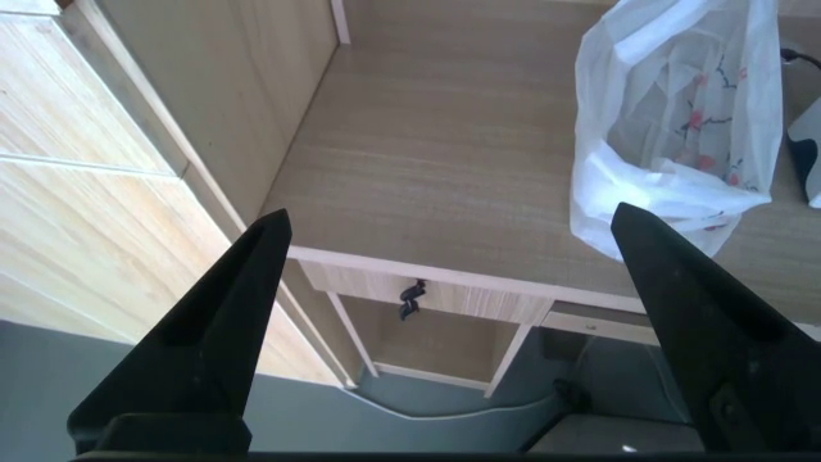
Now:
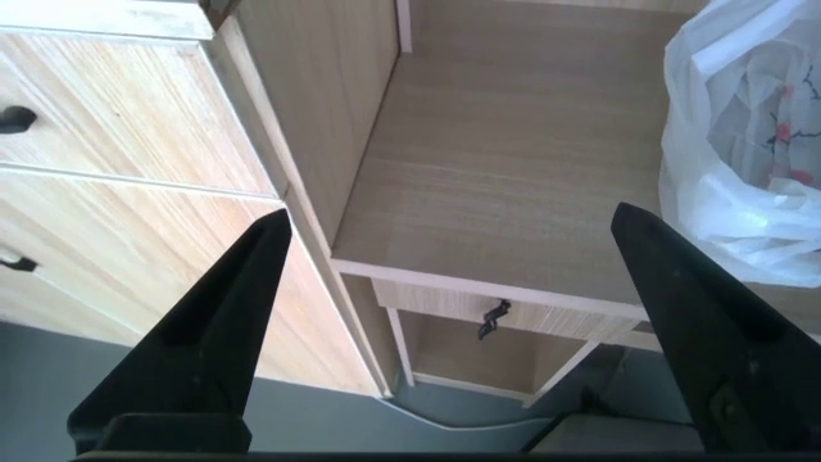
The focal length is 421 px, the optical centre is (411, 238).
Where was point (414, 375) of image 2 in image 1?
[376, 365]
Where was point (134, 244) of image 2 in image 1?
[62, 226]
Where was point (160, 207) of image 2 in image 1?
[74, 187]
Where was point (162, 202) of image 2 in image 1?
[73, 181]
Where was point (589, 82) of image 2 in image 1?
[519, 72]
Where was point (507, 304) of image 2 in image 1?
[422, 284]
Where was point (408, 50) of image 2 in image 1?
[346, 41]
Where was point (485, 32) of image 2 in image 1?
[424, 24]
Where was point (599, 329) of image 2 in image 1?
[520, 309]
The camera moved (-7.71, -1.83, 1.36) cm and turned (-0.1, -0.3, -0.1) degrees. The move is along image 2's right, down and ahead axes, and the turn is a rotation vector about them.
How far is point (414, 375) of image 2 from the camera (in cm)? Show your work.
Same point in image 1: (376, 365)
Lens distortion: small
Corrected for the turn = (376, 365) rotated by (0.1, 0.3, 0.1) degrees = (378, 364)
Shift in x = 378 - 414 = -36 px
Pixels from centre = 378 - 411 = -33 px
Depth = (focal length * move right - pixels from centre * move ahead) / shift = (421 * (-7.71) - (-33) * 1.36) / (-36) = (-3245.91 - (-44.88)) / (-36) = -3201.03 / (-36) = 88.9 cm
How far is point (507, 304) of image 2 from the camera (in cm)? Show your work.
Same point in image 1: (422, 284)
Lens distortion: small
Corrected for the turn = (422, 284) rotated by (0.1, 0.3, 0.1) degrees = (424, 283)
Shift in x = 424 - 507 = -83 px
Pixels from centre = 424 - 411 = 13 px
Depth = (focal length * move right - pixels from centre * move ahead) / shift = (421 * (-7.71) - 13 * 1.36) / (-83) = (-3245.91 - 17.68) / (-83) = -3263.59 / (-83) = 39.3 cm
